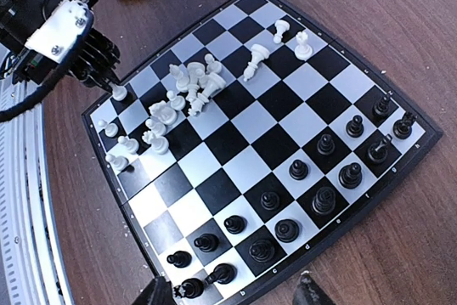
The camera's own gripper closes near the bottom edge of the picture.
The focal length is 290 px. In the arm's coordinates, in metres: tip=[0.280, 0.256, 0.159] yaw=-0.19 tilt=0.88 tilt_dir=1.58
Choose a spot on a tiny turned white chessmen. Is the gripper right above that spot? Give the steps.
Tiny turned white chessmen: pixel (261, 53)
Where the gripper would land: (272, 274)
Gap right in the picture ≈ 0.007 m (measured in the arm's xy plane; from this camera angle, the point appears left of the landing spot)
Gap up in the picture ≈ 0.198 m
Picture right, in the arm's axes = (cos(yaw), sin(yaw)) = (cos(-0.19), sin(-0.19)) = (0.982, -0.189)
Picture up, in the arm's axes = (-sin(yaw), cos(yaw)) = (0.189, 0.982)
Move = gap right × picture right + gap up × picture up = 0.007 × (0.982, -0.189) + 0.198 × (0.189, 0.982) = (0.044, 0.193) m
Goal = tip + move = (0.280, 0.256) + (0.044, 0.193) = (0.324, 0.449) m
Distance to move = √(0.044² + 0.193²) = 0.198 m
Lined up (within 0.02 m)? 0.198 ≥ 0.02, so no
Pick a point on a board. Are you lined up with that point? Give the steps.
Board: pixel (233, 154)
Where the gripper would land: (272, 274)
Gap right in the picture ≈ -0.028 m
Gap up in the picture ≈ 0.105 m
Picture right, in the arm's axes = (cos(yaw), sin(yaw)) = (cos(-0.19), sin(-0.19)) = (0.982, -0.189)
Picture up, in the arm's axes = (-sin(yaw), cos(yaw)) = (0.189, 0.982)
Move = gap right × picture right + gap up × picture up = -0.028 × (0.982, -0.189) + 0.105 × (0.189, 0.982) = (-0.008, 0.108) m
Goal = tip + move = (0.280, 0.256) + (-0.008, 0.108) = (0.272, 0.364) m
Distance to move = √((-0.008)² + 0.108²) = 0.108 m
Lined up (within 0.02 m)? 0.108 ≥ 0.02, so no
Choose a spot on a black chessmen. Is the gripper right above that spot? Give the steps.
Black chessmen: pixel (352, 172)
Where the gripper would land: (272, 274)
Gap right in the picture ≈ 0.068 m
Gap up in the picture ≈ 0.071 m
Picture right, in the arm's axes = (cos(yaw), sin(yaw)) = (cos(-0.19), sin(-0.19)) = (0.982, -0.189)
Picture up, in the arm's axes = (-sin(yaw), cos(yaw)) = (0.189, 0.982)
Move = gap right × picture right + gap up × picture up = 0.068 × (0.982, -0.189) + 0.071 × (0.189, 0.982) = (0.080, 0.057) m
Goal = tip + move = (0.280, 0.256) + (0.080, 0.057) = (0.360, 0.313) m
Distance to move = √(0.080² + 0.057²) = 0.098 m
Lined up (within 0.02 m)? 0.098 ≥ 0.02, so no
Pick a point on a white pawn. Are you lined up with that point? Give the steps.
White pawn: pixel (302, 52)
Where the gripper would land: (272, 274)
Gap right in the picture ≈ 0.048 m
Gap up in the picture ≈ 0.198 m
Picture right, in the arm's axes = (cos(yaw), sin(yaw)) = (cos(-0.19), sin(-0.19)) = (0.982, -0.189)
Picture up, in the arm's axes = (-sin(yaw), cos(yaw)) = (0.189, 0.982)
Move = gap right × picture right + gap up × picture up = 0.048 × (0.982, -0.189) + 0.198 × (0.189, 0.982) = (0.085, 0.185) m
Goal = tip + move = (0.280, 0.256) + (0.085, 0.185) = (0.365, 0.441) m
Distance to move = √(0.085² + 0.185²) = 0.204 m
Lined up (within 0.02 m)? 0.204 ≥ 0.02, so no
